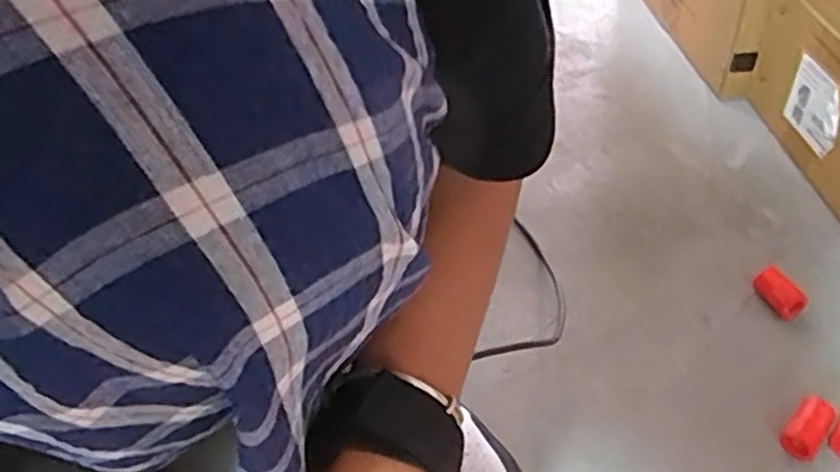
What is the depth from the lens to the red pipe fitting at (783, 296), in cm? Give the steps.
Edges: (759, 271), (799, 314)
Actual size across the view ≈ 4.7 cm
Apparent size = √((799 - 759)² + (314 - 271)²) = 59 px
Focal length ≈ 730 px
Depth = focal length · actual size / apparent size = 730 · 4.7 / 59 = 58.2 cm
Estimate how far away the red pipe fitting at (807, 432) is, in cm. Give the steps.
Edges: (827, 401), (789, 455)
Actual size across the view ≈ 4.6 cm
Apparent size = √((827 - 789)² + (455 - 401)²) = 66 px
Depth = focal length · actual size / apparent size = 730 · 4.6 / 66 = 50.9 cm
